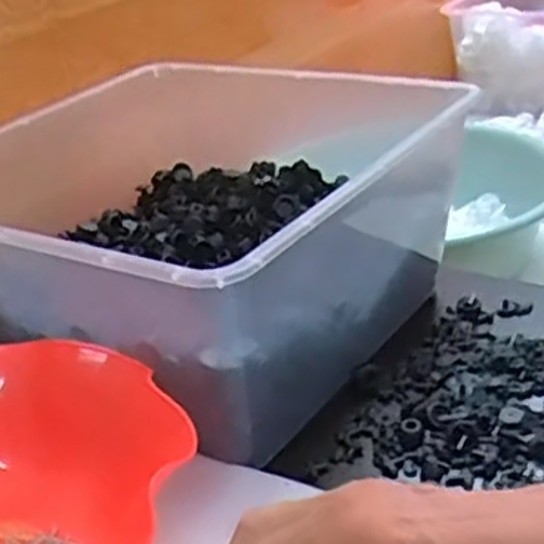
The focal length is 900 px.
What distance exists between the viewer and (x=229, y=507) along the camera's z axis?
1.535 feet

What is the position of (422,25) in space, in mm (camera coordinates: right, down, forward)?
(197, -320, 1208)

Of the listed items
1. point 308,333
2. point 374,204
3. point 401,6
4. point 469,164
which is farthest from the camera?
point 401,6

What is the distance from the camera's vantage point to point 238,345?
46.2cm

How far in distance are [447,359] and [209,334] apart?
188 mm

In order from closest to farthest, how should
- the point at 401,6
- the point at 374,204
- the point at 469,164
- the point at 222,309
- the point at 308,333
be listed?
the point at 222,309 → the point at 308,333 → the point at 374,204 → the point at 469,164 → the point at 401,6

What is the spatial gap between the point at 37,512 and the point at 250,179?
0.34m

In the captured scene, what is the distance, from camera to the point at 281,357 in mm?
494

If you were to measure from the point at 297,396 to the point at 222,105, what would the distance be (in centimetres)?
31.5

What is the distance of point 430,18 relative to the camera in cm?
121.9

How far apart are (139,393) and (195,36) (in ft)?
2.32

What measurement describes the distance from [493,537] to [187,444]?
6.79 inches

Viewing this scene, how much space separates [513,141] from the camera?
3.020 ft

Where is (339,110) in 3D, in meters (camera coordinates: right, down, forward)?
(0.051, -0.122, 0.696)

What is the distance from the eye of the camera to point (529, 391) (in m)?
0.54

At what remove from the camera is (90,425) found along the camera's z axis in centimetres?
48.5

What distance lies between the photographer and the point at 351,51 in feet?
3.92

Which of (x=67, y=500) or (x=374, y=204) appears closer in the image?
(x=67, y=500)

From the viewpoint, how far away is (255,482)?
48.3cm

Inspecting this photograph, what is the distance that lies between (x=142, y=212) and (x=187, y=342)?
11.53 inches

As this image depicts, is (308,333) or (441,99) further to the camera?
(441,99)

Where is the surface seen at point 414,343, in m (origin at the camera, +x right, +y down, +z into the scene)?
(0.094, 0.047, 0.594)

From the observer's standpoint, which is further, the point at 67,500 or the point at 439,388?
the point at 439,388
